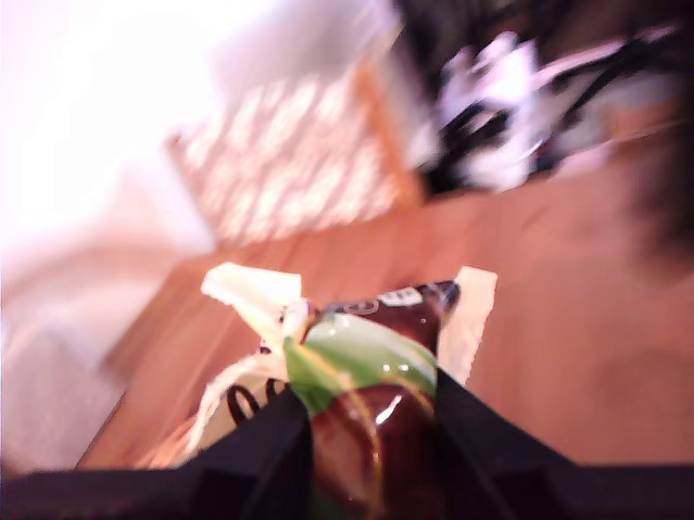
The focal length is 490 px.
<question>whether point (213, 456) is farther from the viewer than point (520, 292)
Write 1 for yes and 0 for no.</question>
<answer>0</answer>
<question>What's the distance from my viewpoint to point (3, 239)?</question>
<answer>55.0 cm</answer>
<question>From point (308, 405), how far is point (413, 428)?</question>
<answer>2.3 cm</answer>
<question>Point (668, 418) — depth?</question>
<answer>29.0 cm</answer>
